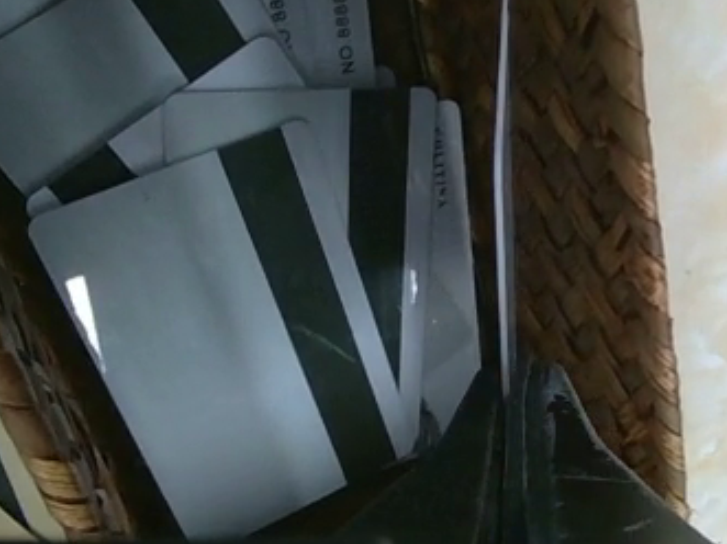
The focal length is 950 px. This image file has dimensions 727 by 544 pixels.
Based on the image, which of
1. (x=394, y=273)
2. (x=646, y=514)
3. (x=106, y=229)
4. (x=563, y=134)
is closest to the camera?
(x=646, y=514)

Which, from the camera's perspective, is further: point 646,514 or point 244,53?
point 244,53

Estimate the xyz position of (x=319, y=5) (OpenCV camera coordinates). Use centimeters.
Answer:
(-0.8, -5.1, 18.4)

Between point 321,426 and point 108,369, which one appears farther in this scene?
point 321,426

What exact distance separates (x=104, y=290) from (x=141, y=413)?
0.091 feet

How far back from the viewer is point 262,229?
0.192m

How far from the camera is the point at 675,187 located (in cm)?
24.5

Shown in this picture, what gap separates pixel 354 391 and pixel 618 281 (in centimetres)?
7.4

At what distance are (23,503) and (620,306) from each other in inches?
4.76

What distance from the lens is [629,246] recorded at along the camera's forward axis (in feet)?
0.505

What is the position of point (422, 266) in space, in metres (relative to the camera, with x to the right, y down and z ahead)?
(0.014, -0.001, 0.209)

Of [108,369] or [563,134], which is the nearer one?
[563,134]

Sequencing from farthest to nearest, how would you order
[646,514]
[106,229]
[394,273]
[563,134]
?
[394,273]
[106,229]
[563,134]
[646,514]

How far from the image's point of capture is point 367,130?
0.192 m

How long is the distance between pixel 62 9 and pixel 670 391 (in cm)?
12.3

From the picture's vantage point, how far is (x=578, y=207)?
166 millimetres

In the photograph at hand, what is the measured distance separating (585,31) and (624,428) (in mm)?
80

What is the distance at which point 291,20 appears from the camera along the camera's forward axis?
0.182 meters

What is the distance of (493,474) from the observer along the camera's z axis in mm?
103

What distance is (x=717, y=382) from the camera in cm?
27.8

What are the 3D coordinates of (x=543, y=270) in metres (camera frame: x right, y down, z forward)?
(0.037, 0.000, 0.192)

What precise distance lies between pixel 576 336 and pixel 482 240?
3.9cm

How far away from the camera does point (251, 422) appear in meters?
0.208
